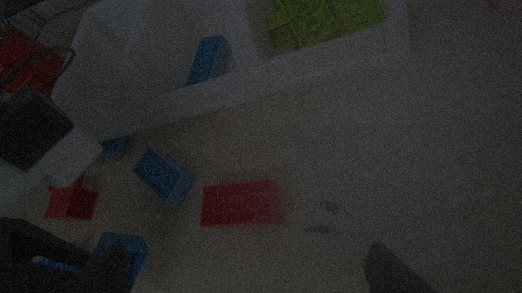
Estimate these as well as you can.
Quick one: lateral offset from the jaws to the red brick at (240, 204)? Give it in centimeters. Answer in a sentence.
The side offset from the fingertips to the red brick at (240, 204) works out to 0.4 centimeters to the left.
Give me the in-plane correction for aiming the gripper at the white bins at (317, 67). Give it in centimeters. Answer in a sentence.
For the TCP to aim directly at the white bins at (317, 67), the required in-plane correction is 5.9 centimeters to the right and 3.7 centimeters up.
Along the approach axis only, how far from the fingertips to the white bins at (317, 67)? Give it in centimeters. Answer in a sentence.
Depth-wise, along the approach, the white bins at (317, 67) lies in front of the fingers by 13.2 centimeters.
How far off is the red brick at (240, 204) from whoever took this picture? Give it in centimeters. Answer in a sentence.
The red brick at (240, 204) has a depth from the camera of 20.0 centimeters.
